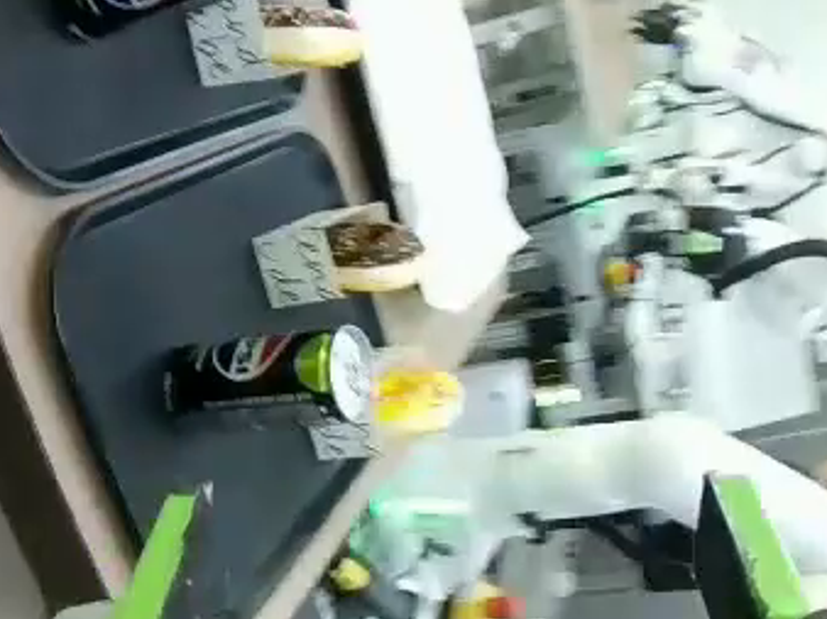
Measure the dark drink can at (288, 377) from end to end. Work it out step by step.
True span ≈ 11.6 cm
Edges: (164, 385), (372, 373)
Apparent span = √((372 − 164)² + (385 − 373)²) = 208 px
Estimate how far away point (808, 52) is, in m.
4.363
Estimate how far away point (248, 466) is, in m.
0.540
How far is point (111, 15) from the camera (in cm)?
43.6
